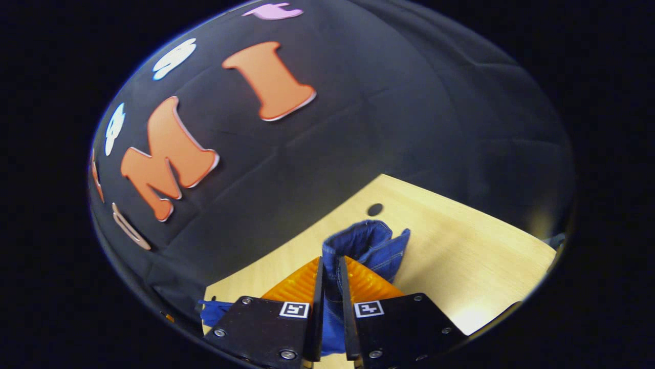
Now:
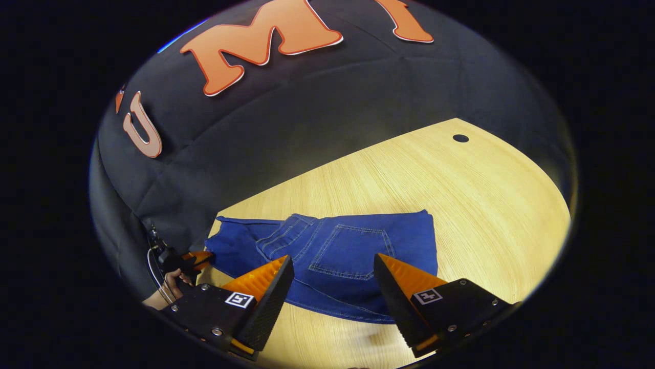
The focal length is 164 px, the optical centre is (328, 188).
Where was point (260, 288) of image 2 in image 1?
on the gripper
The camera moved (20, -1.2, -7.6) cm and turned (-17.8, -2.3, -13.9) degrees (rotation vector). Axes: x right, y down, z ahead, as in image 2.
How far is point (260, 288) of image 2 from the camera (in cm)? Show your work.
Same point in image 1: it moves with the camera, so can't triangulate
Depth by eye: about 8.7 cm
